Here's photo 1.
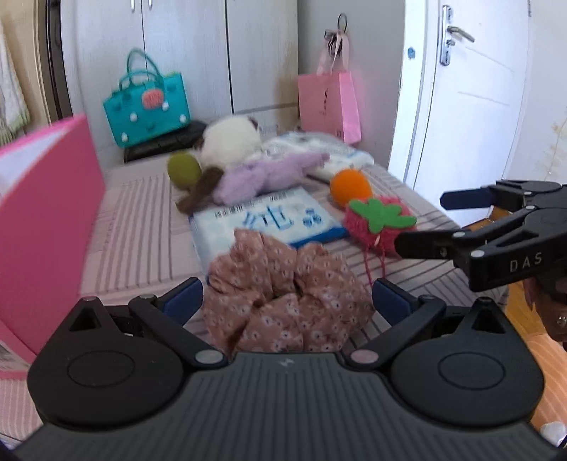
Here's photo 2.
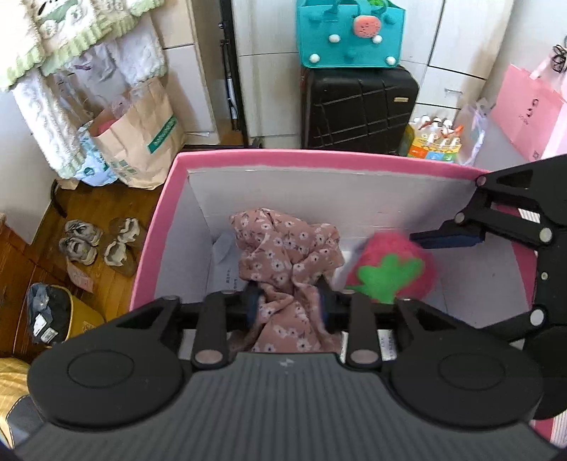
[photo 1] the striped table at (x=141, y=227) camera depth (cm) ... 24.4
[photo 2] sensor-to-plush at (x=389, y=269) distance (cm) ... 17.8
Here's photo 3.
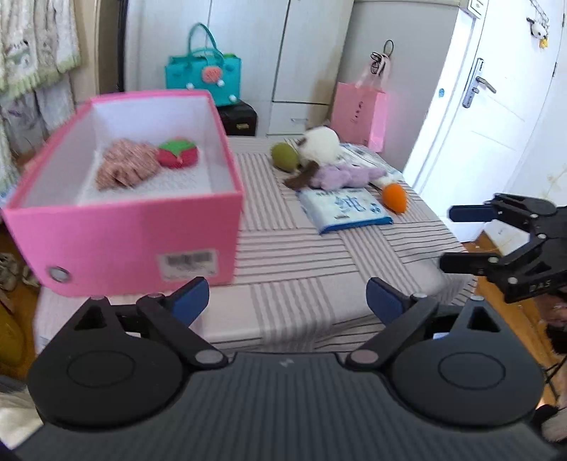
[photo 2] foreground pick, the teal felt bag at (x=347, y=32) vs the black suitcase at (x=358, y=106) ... teal felt bag
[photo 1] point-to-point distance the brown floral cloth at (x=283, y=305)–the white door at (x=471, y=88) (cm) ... 108.3
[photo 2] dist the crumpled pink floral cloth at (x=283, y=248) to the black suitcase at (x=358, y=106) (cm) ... 69.7
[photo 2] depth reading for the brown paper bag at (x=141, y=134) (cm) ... 75.3
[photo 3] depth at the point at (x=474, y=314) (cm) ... 7.4
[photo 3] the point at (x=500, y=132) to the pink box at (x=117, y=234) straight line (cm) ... 145.8
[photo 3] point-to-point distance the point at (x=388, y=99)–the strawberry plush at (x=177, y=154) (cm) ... 93.9
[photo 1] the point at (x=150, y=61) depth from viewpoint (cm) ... 81.3
